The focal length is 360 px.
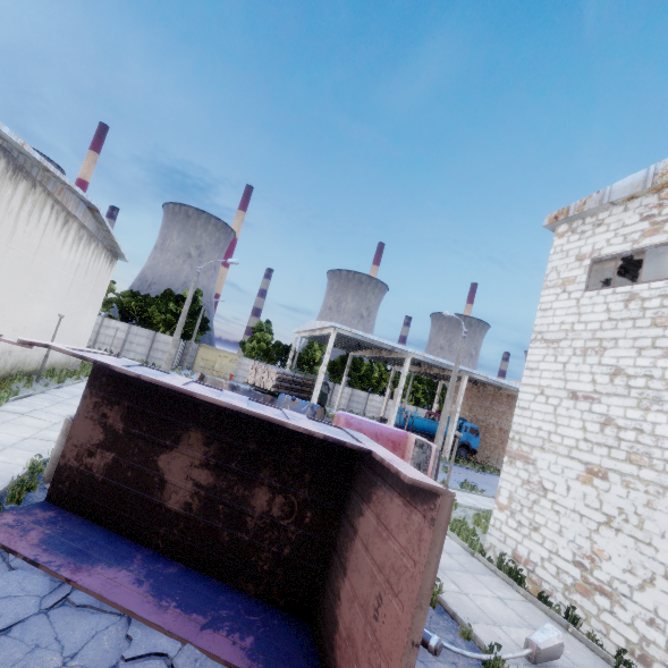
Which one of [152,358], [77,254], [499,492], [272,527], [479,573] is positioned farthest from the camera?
[152,358]

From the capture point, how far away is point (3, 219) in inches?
476

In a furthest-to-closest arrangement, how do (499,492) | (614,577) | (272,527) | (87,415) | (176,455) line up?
1. (499,492)
2. (614,577)
3. (87,415)
4. (176,455)
5. (272,527)

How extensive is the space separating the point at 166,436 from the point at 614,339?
36.2 ft

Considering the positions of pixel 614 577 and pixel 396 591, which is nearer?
pixel 396 591

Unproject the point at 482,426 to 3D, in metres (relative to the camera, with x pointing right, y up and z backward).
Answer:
(15.89, -10.07, -39.43)

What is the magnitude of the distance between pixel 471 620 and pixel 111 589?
618cm

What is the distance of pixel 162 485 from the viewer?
6436 millimetres

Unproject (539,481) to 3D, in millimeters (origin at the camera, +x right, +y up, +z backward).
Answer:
(5761, -4174, -10363)

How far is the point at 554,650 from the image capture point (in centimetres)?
654

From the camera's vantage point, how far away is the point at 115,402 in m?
6.90

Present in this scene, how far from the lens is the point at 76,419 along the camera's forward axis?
6981mm

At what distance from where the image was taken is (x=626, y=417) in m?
8.87

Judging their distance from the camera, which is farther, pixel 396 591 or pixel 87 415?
pixel 87 415

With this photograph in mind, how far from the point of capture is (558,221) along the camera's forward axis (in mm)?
12369

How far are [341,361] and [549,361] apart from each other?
46.6 meters

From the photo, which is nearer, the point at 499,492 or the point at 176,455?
the point at 176,455

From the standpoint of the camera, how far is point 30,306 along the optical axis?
1547cm

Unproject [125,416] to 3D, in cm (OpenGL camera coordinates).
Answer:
(-401, -160, -681)

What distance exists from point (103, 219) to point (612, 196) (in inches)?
860

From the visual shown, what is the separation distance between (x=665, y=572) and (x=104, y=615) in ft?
33.0

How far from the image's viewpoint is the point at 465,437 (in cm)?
3536

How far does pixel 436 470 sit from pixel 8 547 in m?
8.61
